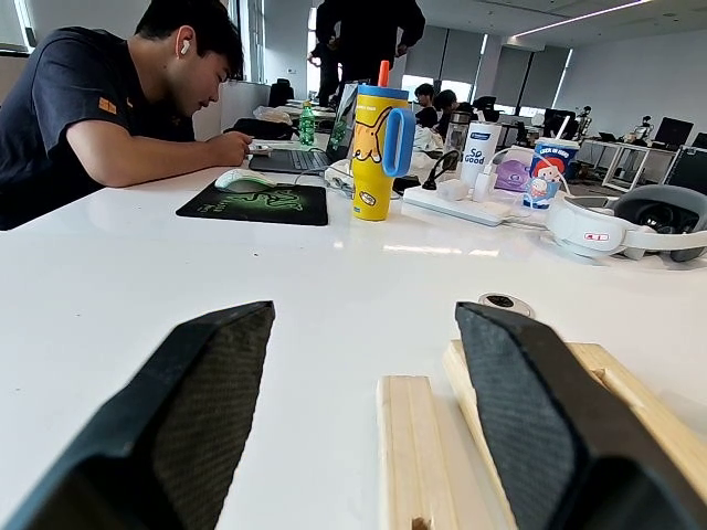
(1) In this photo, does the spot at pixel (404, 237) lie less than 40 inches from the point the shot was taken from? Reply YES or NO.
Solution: YES.
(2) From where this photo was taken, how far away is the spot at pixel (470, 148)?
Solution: 36.4 inches.
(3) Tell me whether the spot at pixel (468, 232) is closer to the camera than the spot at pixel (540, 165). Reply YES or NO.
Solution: YES.
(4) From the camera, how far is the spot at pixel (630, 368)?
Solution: 11.8 inches.
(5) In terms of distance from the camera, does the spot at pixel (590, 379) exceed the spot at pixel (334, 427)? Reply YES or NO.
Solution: NO.
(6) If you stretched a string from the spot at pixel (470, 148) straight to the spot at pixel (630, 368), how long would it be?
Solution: 30.6 inches.
